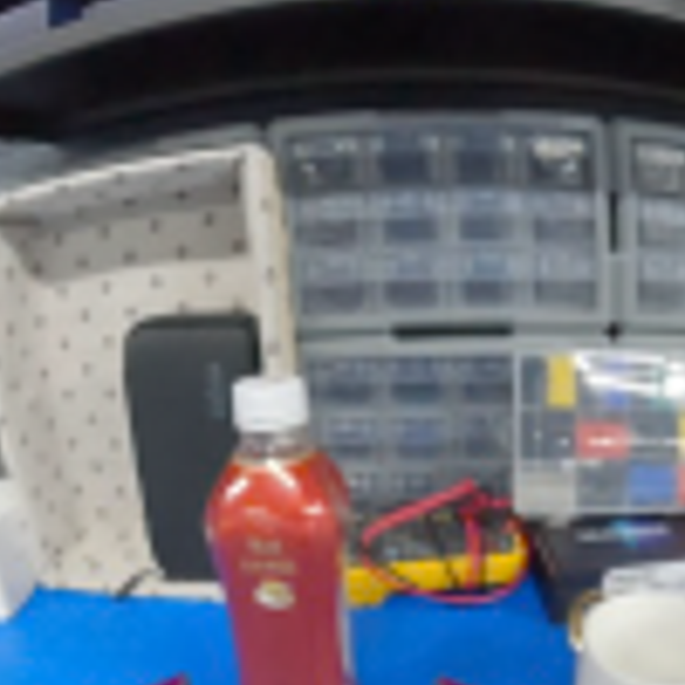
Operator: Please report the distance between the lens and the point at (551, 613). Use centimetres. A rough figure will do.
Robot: 42 cm
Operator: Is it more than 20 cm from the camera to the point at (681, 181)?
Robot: yes
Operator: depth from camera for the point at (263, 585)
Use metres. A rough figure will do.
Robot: 0.25 m
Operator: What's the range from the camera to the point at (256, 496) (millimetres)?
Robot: 249 mm
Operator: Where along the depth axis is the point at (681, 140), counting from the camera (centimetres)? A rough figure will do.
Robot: 58 cm
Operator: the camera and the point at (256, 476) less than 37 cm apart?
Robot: yes
